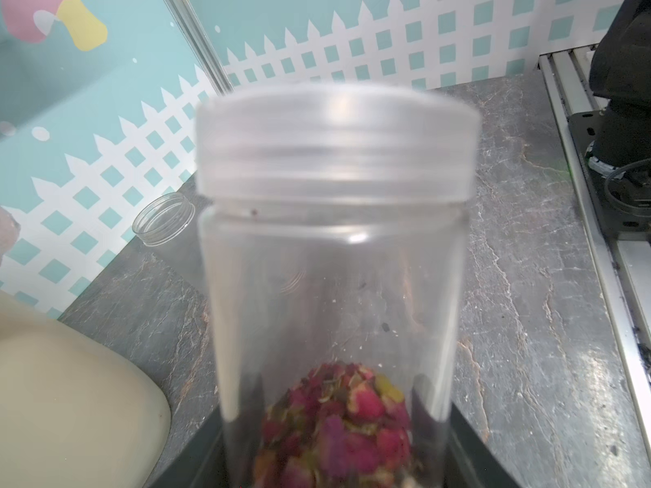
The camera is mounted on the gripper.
the depth at pixel (x=151, y=234) in inches?
12.1 inches
How far is pixel (x=248, y=408) away from pixel (x=470, y=343) in inches?
8.5 inches
Determine whether pixel (x=248, y=408) is positioned at a distance of less than 4 inches from the camera.
yes
